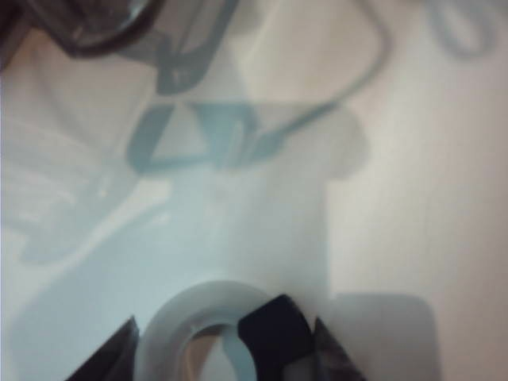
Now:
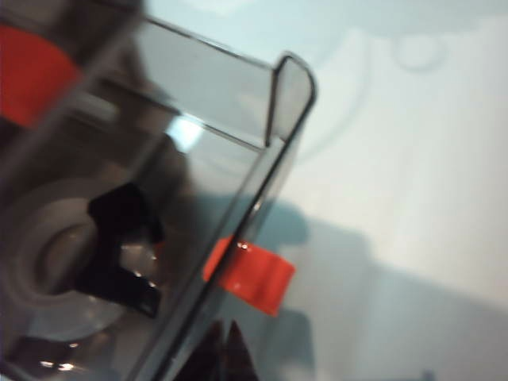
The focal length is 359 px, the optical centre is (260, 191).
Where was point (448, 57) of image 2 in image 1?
out of view
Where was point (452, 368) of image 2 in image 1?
[465, 51]
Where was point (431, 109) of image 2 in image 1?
out of view
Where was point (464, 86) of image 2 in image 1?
out of view
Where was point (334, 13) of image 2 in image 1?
out of view
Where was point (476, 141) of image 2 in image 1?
out of view
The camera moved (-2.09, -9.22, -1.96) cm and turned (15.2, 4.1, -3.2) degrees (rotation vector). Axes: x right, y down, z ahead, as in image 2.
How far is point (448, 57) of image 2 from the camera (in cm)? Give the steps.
Match in image 1: out of view, so can't triangulate
Estimated depth: about 27.0 cm
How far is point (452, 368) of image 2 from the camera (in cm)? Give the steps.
Match in image 1: (465, 51)
Lens distortion: small
With the camera's turn undone = (465, 51) rotated by (-15.2, -4.1, 3.2) degrees = (426, 165)
Parallax in y = 165 - 368 = -203 px
Pixels from centre = 165 - 191 = -26 px
Depth = (focal length * move down - pixels from centre * move ahead) / parallax = (359 * (-9.22) - (-26) * (-1.96)) / (-203) = (-3309.98 - 50.96) / (-203) = -3360.94 / (-203) = 16.6 cm
